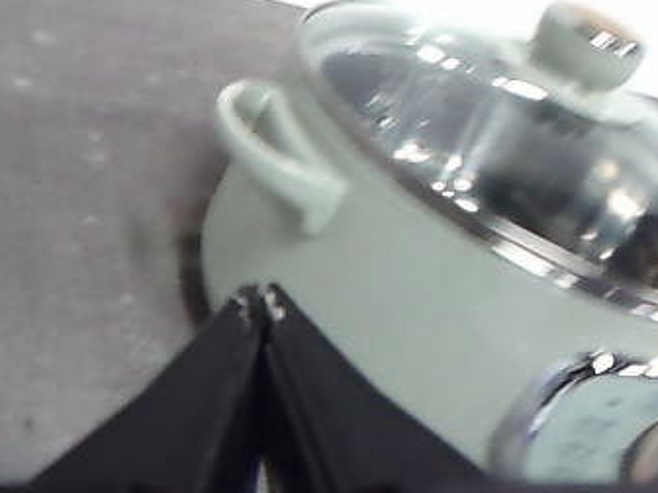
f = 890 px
Query: Forward distance along the gripper's pointing direction, fingertips to the pot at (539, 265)? [centimeters]
Result: 15.0
Query: How far does the pot sit to either side of the jaws? [centimeters] Positive means right.
Result: 9.4
